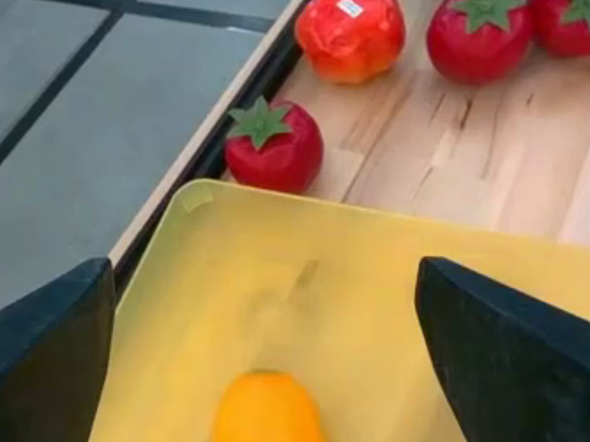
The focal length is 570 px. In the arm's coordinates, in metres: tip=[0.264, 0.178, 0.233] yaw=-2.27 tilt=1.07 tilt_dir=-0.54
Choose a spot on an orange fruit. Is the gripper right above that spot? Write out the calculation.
Orange fruit: at (271, 430)
Going straight down, the gripper lands: below the image
Error right in the image ≈ -0.038 m
Error up in the image ≈ 0.032 m
Image right, in the arm's axes = (cos(yaw), sin(yaw)) = (cos(-2.27), sin(-2.27)) = (-0.644, -0.765)
Image up, in the arm's axes = (-sin(yaw), cos(yaw)) = (0.765, -0.644)
Move = error right · image right + error up · image up = -0.038 · (-0.644, -0.765) + 0.032 · (0.765, -0.644) = (0.049, 0.008) m
Target = tip + move = (0.264, 0.178) + (0.049, 0.008) = (0.313, 0.186) m
Length of the move = √(0.049² + 0.008²) = 0.050 m
Lined up (within 0.02 m)? 0.050 ≥ 0.02, so no
